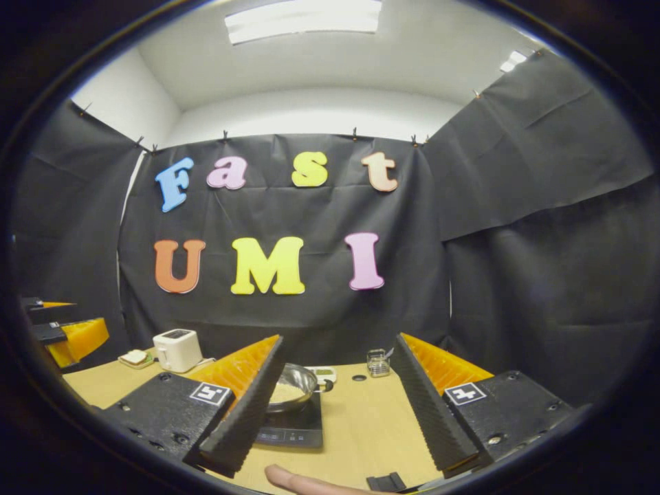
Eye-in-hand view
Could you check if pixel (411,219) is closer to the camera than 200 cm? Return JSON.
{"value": true}
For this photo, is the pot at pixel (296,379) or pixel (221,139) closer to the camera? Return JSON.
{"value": "pot at pixel (296,379)"}
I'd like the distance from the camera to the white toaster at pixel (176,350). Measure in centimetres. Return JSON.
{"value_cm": 58.7}
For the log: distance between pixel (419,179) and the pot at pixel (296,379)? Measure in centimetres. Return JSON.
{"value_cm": 128.0}
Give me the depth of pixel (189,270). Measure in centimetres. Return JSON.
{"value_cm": 94.7}
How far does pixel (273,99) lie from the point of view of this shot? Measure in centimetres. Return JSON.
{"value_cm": 142.0}
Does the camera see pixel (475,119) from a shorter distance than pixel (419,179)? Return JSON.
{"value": true}
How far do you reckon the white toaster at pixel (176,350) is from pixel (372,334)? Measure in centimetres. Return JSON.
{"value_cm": 87.4}
